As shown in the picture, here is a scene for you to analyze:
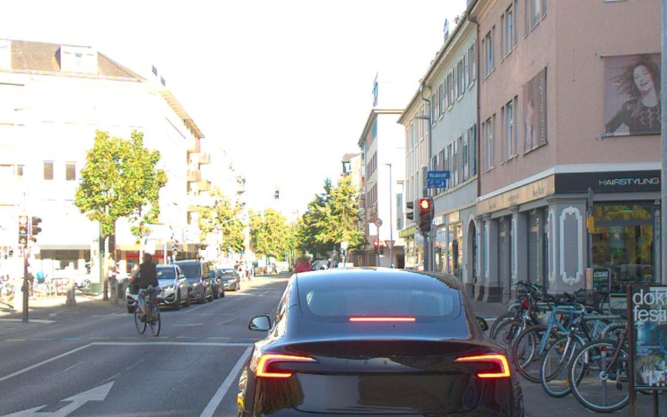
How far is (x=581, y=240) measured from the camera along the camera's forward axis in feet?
88.7

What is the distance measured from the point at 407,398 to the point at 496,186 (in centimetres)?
3124

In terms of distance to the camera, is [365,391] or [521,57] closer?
[365,391]

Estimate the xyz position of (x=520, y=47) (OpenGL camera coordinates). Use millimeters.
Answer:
(6100, 4989, -32282)

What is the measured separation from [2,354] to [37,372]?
4048 millimetres

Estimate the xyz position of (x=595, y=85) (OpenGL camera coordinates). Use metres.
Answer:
(7.23, 3.20, -27.21)

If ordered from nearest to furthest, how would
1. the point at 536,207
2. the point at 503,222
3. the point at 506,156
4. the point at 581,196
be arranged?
the point at 581,196 < the point at 536,207 < the point at 506,156 < the point at 503,222

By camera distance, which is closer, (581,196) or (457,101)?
(581,196)

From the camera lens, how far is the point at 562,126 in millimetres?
27445

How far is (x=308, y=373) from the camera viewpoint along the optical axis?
560 centimetres

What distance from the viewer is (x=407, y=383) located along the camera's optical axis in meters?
5.71

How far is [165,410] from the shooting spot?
1014 cm

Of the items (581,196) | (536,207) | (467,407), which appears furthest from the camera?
(536,207)

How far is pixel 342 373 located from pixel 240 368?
8.75 m

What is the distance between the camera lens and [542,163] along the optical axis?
29.2 metres

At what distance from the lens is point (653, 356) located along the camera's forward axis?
845 centimetres

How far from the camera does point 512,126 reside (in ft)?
113

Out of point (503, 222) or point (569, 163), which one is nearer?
point (569, 163)

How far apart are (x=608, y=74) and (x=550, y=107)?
1969 mm

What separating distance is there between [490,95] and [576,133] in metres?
10.3

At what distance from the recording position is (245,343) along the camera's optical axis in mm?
18447

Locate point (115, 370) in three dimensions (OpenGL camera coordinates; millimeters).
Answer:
(-3181, -2250, -14314)

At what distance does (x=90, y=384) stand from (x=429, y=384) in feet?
26.0
